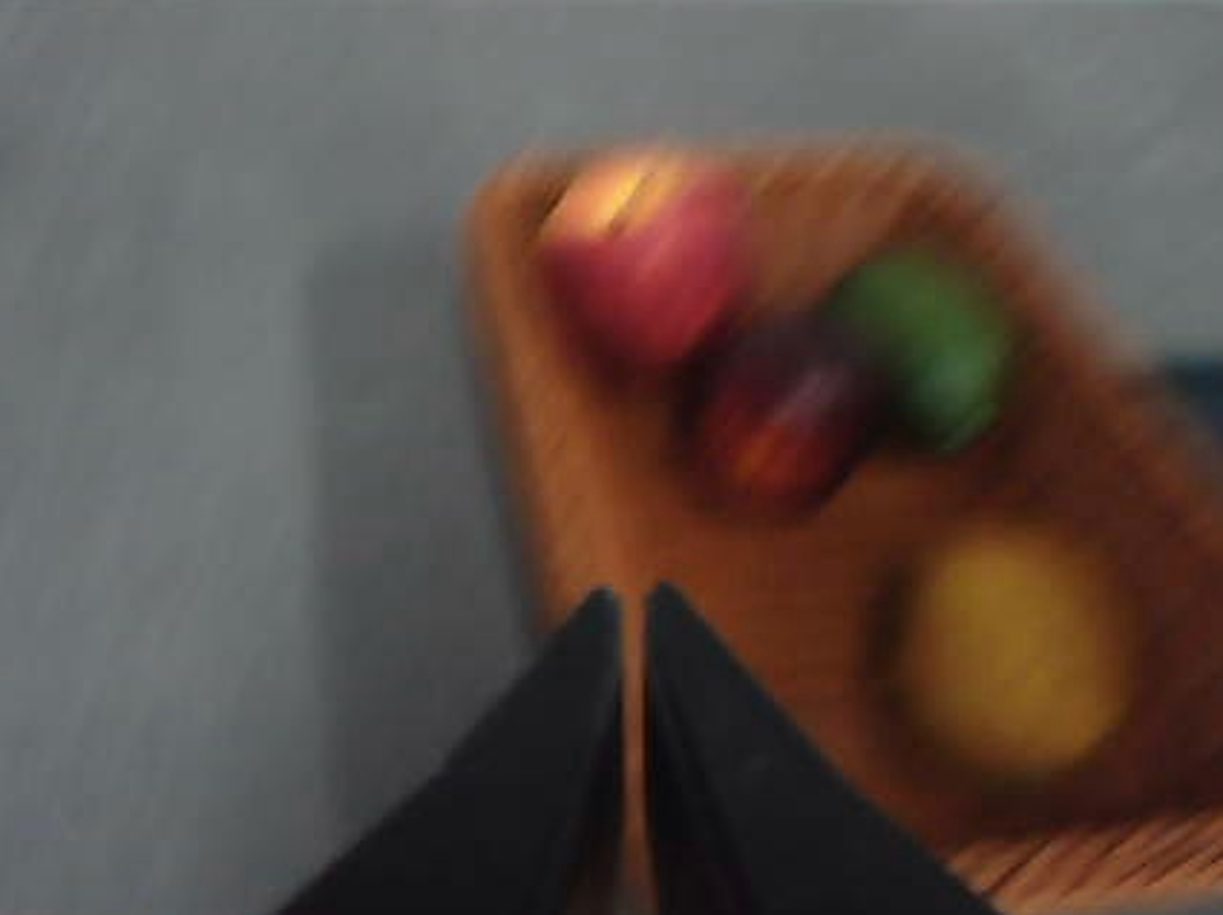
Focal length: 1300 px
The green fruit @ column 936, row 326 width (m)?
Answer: 0.067 m
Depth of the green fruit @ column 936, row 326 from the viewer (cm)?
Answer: 41.9 cm
